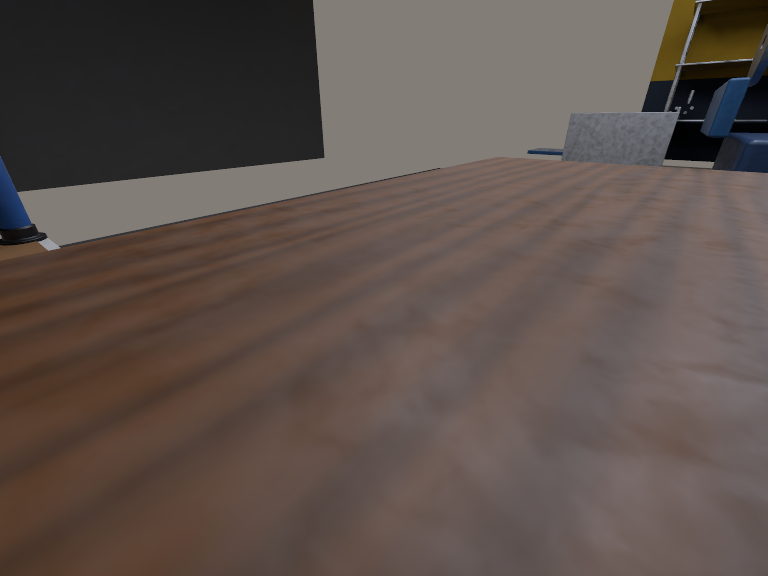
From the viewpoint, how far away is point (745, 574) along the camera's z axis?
0.088 m

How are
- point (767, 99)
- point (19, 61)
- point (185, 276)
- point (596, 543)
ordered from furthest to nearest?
point (19, 61) → point (767, 99) → point (185, 276) → point (596, 543)

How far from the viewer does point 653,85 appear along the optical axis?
4.780 metres

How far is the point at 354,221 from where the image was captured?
39.4 centimetres

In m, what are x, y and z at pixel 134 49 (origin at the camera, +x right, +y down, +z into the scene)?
(-4.244, -4.057, 5.828)

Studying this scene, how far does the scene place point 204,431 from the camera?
0.424 ft

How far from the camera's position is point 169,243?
325 mm

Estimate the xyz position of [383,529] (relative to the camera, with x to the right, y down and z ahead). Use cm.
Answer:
(0.0, 6.9, 9.8)

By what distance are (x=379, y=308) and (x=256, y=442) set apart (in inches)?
4.23

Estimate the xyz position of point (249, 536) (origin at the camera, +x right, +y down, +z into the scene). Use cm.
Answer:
(-3.8, 7.0, 9.7)

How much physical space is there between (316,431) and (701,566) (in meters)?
0.117

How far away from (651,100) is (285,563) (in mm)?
6674

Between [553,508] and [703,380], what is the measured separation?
108 mm

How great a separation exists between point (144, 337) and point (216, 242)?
162 mm

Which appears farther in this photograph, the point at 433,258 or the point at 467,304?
the point at 433,258

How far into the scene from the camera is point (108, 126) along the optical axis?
5.831 meters

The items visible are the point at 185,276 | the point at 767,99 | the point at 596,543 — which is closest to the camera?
the point at 596,543

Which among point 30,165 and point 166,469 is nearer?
point 166,469

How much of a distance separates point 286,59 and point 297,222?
374.84 inches

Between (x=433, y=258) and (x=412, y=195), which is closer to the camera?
(x=433, y=258)

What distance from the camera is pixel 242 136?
7.685 metres

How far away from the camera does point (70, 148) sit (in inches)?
217.90

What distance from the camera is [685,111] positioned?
13.874 ft
